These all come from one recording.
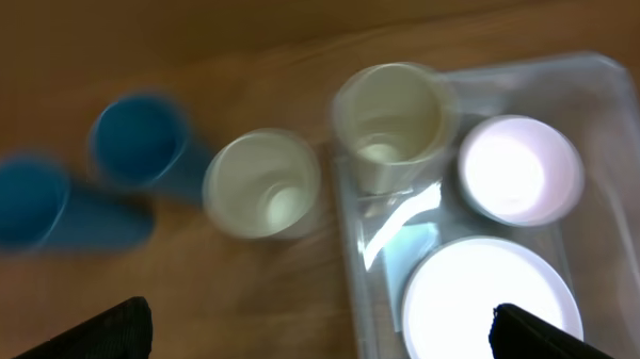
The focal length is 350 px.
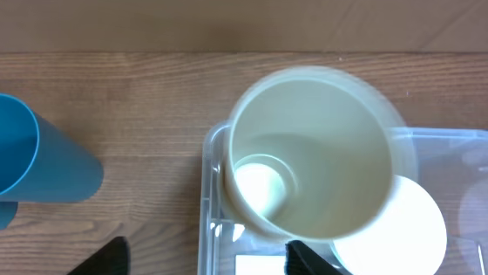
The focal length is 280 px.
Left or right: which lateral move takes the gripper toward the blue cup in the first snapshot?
Left.
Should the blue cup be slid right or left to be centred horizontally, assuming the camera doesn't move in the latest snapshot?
Right.
